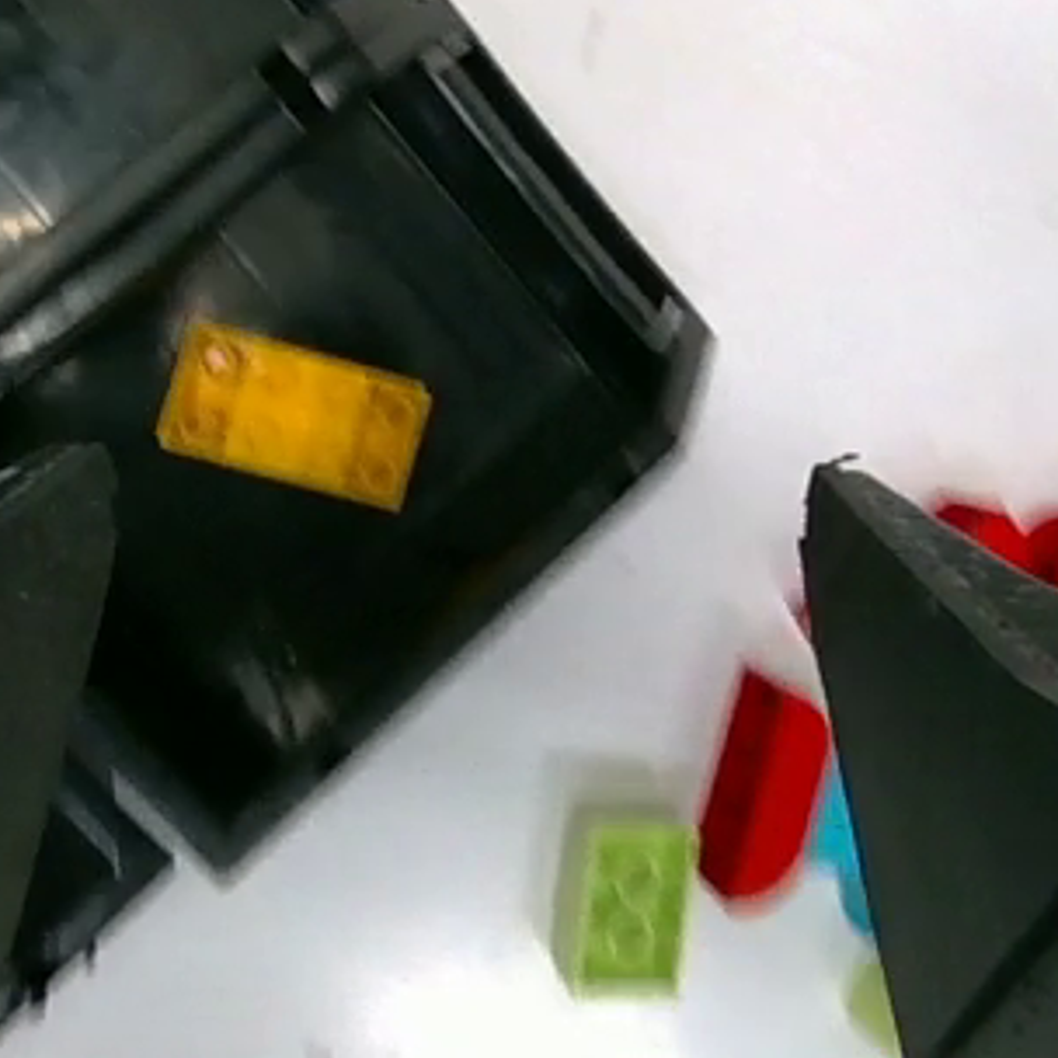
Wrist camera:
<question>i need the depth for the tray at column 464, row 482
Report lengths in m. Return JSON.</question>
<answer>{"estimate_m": 0.380}</answer>
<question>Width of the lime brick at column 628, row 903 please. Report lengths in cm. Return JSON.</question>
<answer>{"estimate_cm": 3.6}</answer>
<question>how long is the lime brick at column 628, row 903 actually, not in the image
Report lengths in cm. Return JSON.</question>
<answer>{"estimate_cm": 5.0}</answer>
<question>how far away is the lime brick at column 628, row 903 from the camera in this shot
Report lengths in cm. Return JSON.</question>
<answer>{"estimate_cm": 38.0}</answer>
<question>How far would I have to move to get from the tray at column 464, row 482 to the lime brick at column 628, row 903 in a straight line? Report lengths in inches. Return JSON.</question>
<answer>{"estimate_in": 5.0}</answer>
